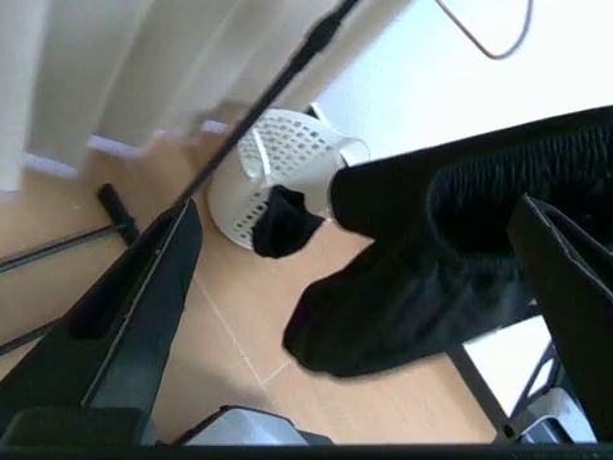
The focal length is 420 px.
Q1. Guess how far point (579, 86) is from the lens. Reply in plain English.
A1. The distance between the lens and point (579, 86) is 1.157 m.

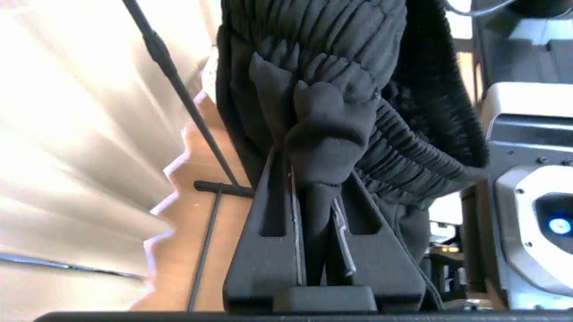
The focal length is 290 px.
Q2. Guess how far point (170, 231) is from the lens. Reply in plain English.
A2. The distance between the lens and point (170, 231) is 1.200 m.

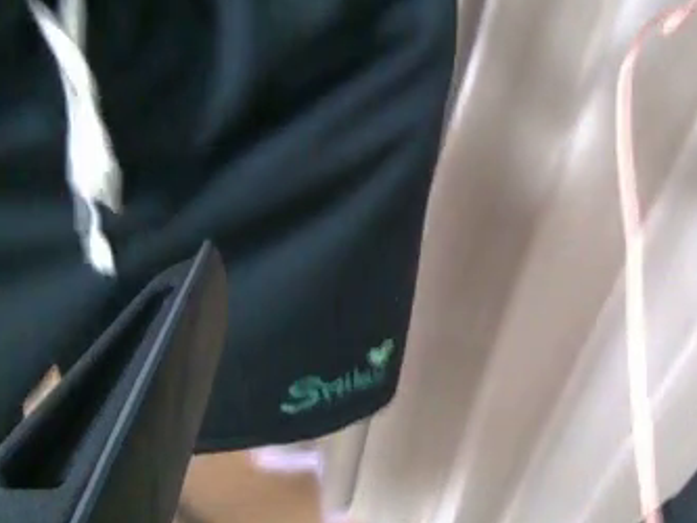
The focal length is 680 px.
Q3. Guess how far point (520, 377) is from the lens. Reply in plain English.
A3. The distance between the lens and point (520, 377) is 0.870 m.

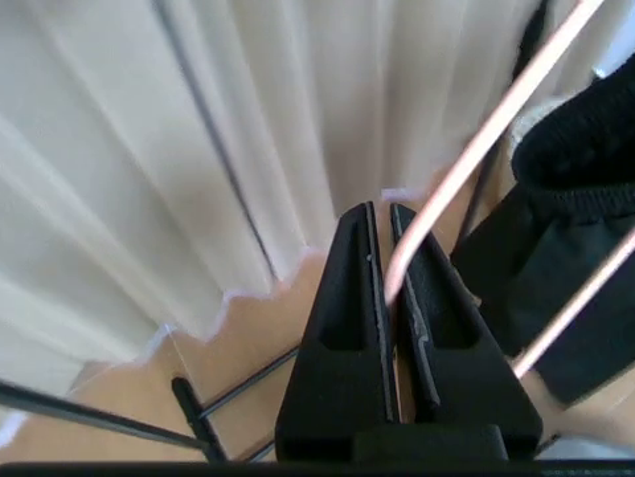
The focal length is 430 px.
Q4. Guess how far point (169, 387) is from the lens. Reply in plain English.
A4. The distance between the lens and point (169, 387) is 1.157 m.

